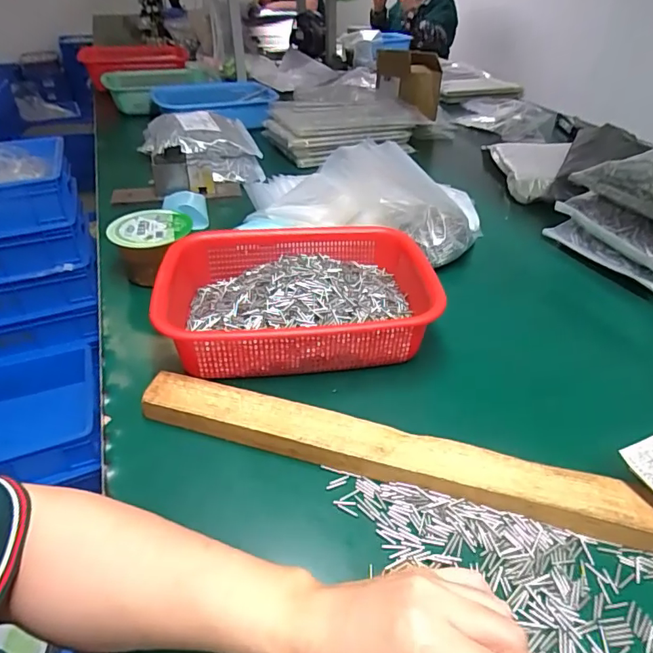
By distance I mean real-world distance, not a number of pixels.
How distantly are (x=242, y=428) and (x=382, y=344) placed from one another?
15.7 cm

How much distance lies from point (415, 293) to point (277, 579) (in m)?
0.41

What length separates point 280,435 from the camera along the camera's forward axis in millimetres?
409

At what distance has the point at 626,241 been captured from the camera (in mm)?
616

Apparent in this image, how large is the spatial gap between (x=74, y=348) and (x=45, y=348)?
0.198 ft

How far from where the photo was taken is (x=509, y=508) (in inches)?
14.64

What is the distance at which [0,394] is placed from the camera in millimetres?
1173

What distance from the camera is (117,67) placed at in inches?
54.11

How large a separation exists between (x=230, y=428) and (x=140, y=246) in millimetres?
278

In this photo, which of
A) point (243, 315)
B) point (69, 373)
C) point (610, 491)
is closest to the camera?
point (610, 491)

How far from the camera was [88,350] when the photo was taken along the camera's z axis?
120.3 cm

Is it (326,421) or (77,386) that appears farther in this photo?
(77,386)

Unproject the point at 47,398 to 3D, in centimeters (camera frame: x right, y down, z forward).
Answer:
(-67.3, 17.2, 120.9)

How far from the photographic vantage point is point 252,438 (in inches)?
16.50

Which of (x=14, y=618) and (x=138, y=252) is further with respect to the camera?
(x=138, y=252)

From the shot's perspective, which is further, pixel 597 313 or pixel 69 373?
pixel 69 373

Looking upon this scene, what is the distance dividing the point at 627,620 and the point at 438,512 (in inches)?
5.24

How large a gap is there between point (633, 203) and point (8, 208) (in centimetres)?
109.6

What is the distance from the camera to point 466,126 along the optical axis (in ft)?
3.90

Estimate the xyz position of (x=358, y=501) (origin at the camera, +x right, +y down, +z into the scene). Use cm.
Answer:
(2.5, 13.5, 38.5)

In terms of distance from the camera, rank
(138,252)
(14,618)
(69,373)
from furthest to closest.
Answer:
1. (69,373)
2. (138,252)
3. (14,618)

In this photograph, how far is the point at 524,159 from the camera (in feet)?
3.11

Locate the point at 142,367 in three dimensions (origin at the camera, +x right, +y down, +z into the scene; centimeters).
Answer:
(-18.8, 4.2, 50.8)
